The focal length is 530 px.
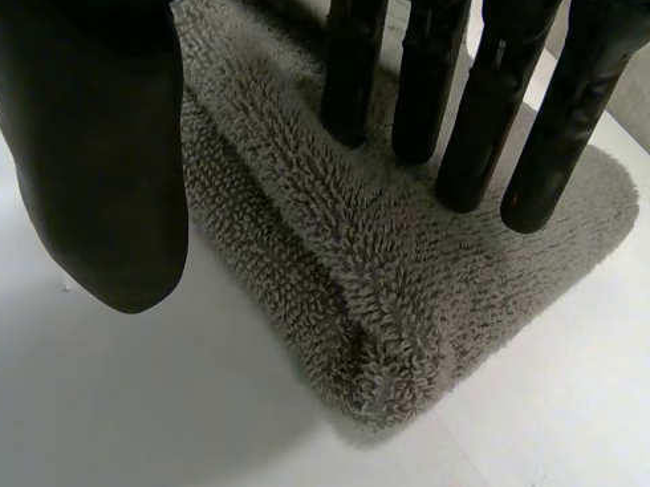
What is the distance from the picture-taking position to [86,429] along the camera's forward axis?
0.528 feet

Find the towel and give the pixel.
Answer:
[380, 284]

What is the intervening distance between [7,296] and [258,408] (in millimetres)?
92

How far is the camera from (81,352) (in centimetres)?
17.4

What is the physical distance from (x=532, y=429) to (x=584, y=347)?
72 millimetres

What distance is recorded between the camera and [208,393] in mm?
177

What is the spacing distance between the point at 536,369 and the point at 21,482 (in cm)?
21.1

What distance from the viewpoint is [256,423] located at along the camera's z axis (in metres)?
0.176

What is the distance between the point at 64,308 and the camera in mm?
181

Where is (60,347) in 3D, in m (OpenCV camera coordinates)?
(-0.087, 0.034, 0.173)

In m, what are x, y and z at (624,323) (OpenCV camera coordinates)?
(0.179, 0.048, 0.301)

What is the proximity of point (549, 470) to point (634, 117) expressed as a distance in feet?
1.648

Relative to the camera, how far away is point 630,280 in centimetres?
34.2

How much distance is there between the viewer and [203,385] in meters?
0.178

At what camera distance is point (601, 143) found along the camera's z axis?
51.5 centimetres
